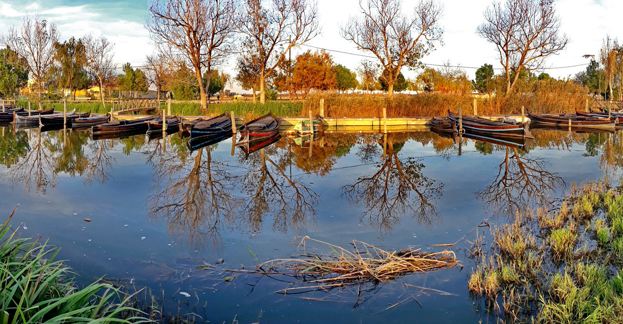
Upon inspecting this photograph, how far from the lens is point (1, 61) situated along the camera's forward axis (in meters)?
48.9

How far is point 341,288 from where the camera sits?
579cm

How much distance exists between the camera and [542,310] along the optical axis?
4950 mm

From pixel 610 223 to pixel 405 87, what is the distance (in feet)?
189

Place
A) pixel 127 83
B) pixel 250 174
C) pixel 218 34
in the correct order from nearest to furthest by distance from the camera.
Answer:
pixel 250 174 < pixel 218 34 < pixel 127 83

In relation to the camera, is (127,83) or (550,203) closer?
(550,203)

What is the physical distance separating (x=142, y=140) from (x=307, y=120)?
30.2ft

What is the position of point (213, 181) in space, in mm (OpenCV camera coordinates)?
(-2633, 528, 12654)

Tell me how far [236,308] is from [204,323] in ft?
1.45

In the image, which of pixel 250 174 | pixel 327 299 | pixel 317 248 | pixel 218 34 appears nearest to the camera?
pixel 327 299

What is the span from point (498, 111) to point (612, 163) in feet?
69.4

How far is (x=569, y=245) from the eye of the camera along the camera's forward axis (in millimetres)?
6896

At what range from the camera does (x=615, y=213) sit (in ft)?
27.8

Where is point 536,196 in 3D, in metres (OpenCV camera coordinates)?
(5.11, 0.79, 10.76)

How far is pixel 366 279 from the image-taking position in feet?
19.8

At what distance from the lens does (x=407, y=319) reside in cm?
510

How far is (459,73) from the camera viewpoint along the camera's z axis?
65.2 meters

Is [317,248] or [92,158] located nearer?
[317,248]

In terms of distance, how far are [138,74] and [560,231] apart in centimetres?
7028

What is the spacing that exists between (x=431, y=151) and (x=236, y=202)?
36.3ft

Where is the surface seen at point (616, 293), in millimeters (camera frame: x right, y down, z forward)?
(3365, 1447, 5251)

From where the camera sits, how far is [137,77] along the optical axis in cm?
6897
